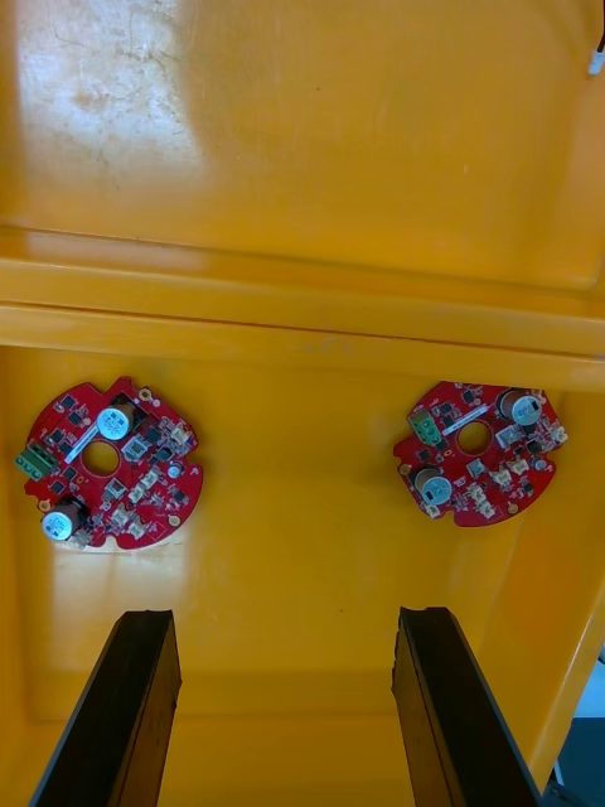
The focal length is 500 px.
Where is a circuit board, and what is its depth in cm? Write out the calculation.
Position in the image: (513, 463)
Edge pixels: (395, 448), (553, 463)
Size in the image = √((553 − 395)² + (463 − 448)²) = 159 px
Real size ≈ 9.2 cm
Depth = focal length × real size ÷ size in the image = 500 × 9.2 ÷ 159 = 28.9 cm
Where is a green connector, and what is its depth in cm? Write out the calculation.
Position in the image: (37, 463)
Edge pixels: (24, 450), (48, 474)
Size in the image = √((48 − 24)² + (474 − 450)²) = 34 px
Real size ≈ 1.7 cm
Depth = focal length × real size ÷ size in the image = 500 × 1.7 ÷ 34 = 25.0 cm
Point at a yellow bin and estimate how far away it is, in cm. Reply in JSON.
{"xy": [293, 236], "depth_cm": 23.5}
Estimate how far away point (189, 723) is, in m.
0.334
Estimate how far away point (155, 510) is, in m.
0.260
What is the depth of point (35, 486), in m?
0.258
